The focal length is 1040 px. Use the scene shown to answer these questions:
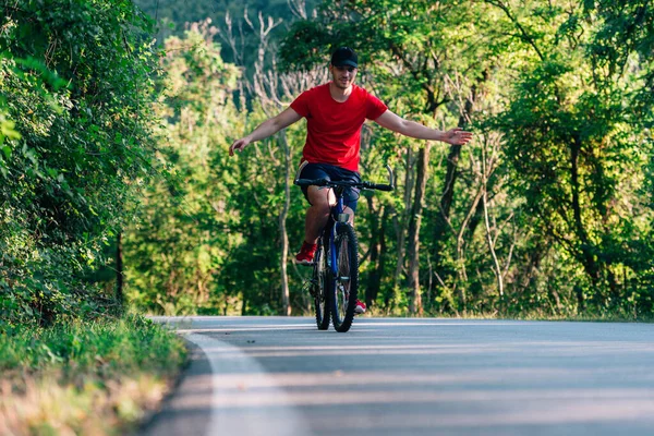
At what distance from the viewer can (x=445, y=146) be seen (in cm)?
3656

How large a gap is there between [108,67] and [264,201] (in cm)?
3780

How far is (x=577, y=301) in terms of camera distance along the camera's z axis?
19828mm

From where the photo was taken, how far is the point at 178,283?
54.2 metres

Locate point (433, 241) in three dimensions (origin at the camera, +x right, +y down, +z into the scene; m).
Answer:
(3.72, 0.82, 36.28)

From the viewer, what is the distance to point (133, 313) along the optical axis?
12.2 metres

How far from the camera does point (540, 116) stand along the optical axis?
73.5 feet

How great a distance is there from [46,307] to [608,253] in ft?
36.7

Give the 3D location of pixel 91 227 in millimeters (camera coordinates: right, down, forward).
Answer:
(-2892, 114, 12719)

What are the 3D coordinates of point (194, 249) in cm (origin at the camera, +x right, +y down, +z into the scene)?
(-644, 151, 5047)

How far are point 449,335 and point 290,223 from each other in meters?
42.2

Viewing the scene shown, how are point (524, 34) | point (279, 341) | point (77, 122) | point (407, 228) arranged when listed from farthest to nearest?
point (407, 228)
point (524, 34)
point (77, 122)
point (279, 341)

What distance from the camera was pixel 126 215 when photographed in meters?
13.1

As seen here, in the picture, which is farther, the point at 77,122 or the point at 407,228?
the point at 407,228

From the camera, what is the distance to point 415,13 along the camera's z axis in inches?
1037

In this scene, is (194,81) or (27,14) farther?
(194,81)

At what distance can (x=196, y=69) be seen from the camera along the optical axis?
3164cm

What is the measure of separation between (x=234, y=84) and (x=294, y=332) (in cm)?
4096

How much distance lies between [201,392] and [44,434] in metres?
1.43

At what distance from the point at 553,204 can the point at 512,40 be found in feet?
17.6

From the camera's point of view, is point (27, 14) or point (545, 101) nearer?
point (27, 14)

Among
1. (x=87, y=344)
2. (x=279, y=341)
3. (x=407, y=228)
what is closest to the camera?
(x=87, y=344)

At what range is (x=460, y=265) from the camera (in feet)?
112
